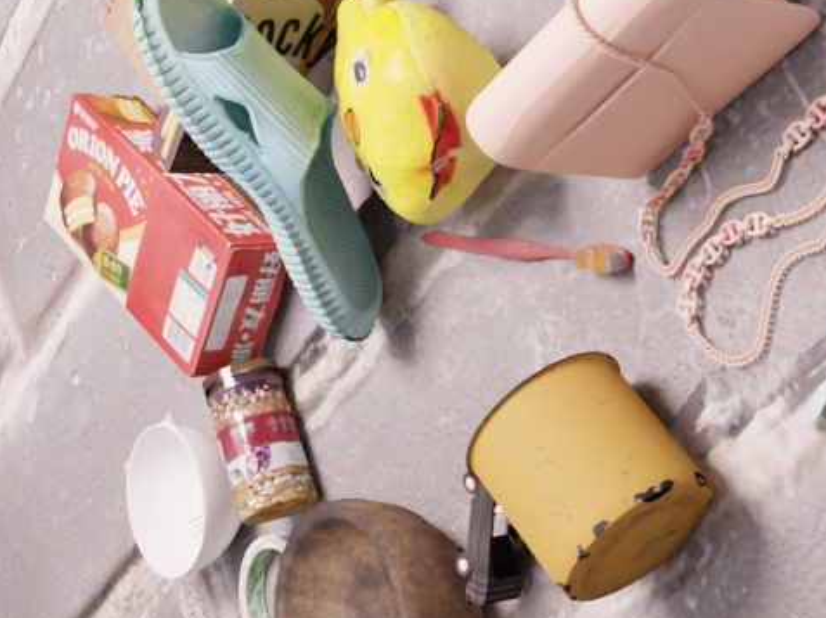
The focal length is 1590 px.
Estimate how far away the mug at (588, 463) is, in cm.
85.4
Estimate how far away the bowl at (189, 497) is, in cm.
119.6
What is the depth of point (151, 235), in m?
1.15
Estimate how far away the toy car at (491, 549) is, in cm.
94.2
